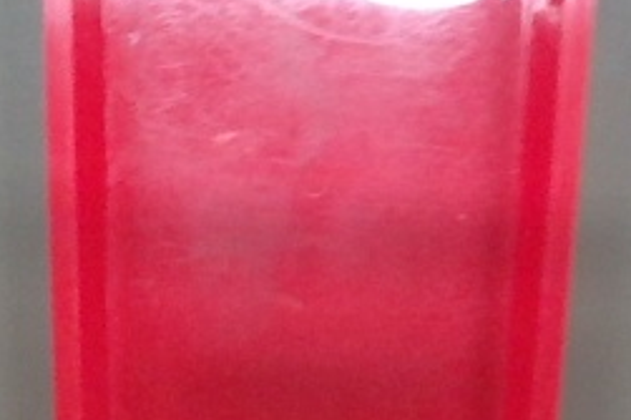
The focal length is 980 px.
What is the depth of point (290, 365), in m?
0.535
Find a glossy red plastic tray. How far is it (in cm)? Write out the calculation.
Pixel: (318, 101)
Endpoints: (50, 216), (570, 229)
Size in the image = sqrt((570 - 50)^2 + (229 - 216)^2) = 520 px
Real size ≈ 26.3 cm
Depth = focal length * real size / size in the image = 980 * 26.3 / 520 = 49.6 cm
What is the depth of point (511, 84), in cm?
50.2
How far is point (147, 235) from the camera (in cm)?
51.9
